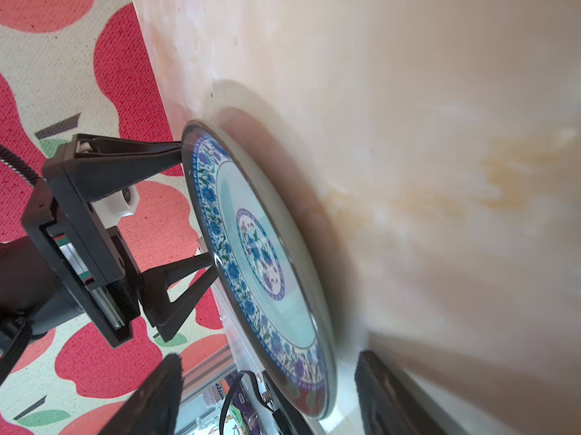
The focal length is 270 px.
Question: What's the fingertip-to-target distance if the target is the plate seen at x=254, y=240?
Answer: 6.7 centimeters

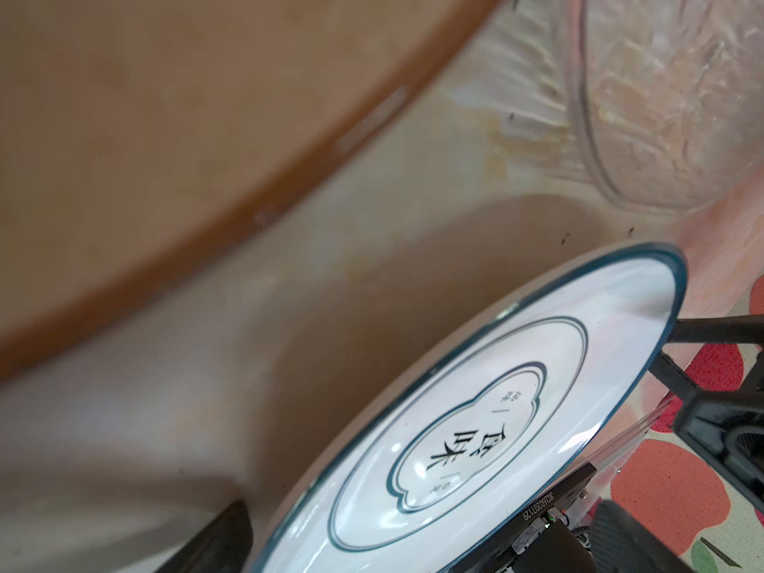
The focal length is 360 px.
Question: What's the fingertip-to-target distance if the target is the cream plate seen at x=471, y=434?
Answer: 4.3 centimeters

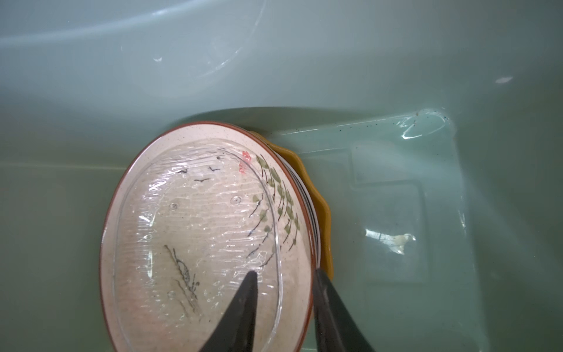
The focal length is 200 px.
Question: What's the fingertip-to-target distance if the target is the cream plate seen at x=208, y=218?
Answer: 9.1 centimeters

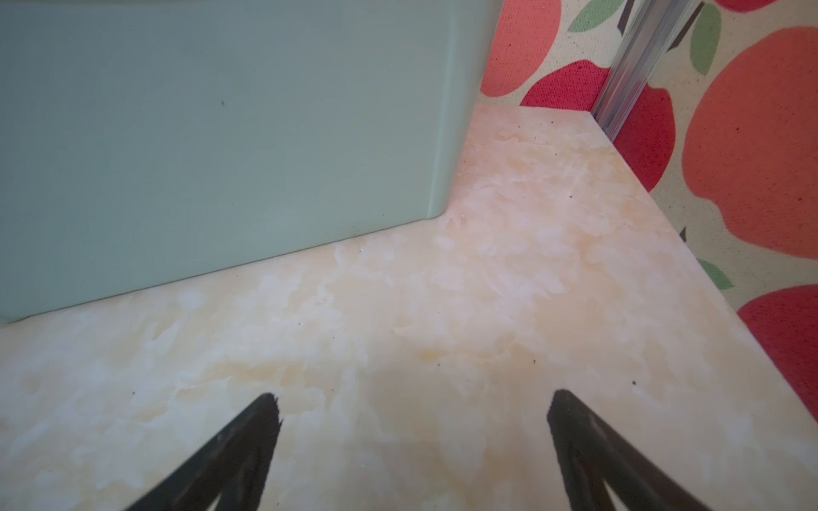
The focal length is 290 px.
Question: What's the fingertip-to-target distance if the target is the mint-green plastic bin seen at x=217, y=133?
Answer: 13.5 centimeters

